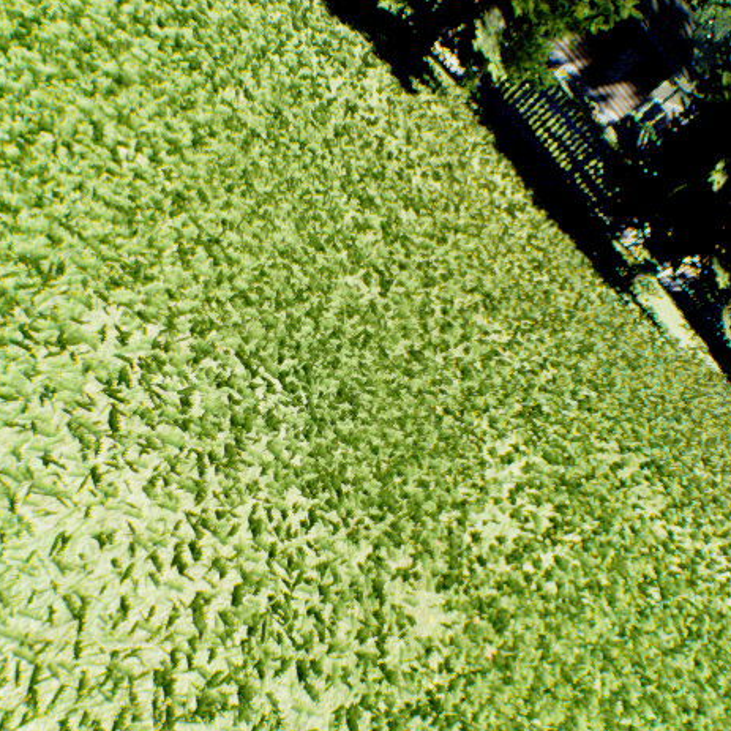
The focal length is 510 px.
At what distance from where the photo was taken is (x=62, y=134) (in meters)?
3.33

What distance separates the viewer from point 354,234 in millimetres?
5295

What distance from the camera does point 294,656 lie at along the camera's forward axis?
248cm

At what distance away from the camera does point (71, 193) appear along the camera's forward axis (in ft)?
10.3

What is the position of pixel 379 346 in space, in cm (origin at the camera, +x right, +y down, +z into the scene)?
(10, -16, 456)

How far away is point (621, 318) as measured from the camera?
1107cm

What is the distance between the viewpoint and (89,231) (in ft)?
9.86

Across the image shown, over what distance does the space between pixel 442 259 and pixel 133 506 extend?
504 cm

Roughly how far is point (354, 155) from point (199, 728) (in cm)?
603

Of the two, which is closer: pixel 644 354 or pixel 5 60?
pixel 5 60

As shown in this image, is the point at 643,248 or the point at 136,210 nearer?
the point at 136,210

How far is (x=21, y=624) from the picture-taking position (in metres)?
1.84

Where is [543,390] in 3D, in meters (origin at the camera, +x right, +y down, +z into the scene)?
(2.18, 0.34, 6.59)

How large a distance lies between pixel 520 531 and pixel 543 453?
1.28 m

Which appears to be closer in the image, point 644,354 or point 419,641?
point 419,641

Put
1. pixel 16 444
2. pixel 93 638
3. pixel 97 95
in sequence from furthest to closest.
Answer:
1. pixel 97 95
2. pixel 16 444
3. pixel 93 638

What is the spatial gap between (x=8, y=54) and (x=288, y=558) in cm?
392

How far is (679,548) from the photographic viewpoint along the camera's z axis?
22.1 feet

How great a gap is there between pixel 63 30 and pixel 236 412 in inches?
136

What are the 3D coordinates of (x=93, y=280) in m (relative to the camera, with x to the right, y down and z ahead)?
(-1.63, -0.51, 2.89)

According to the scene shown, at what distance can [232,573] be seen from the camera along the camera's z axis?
257 centimetres

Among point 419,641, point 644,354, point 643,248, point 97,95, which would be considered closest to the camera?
point 419,641

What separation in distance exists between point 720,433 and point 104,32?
1302 centimetres
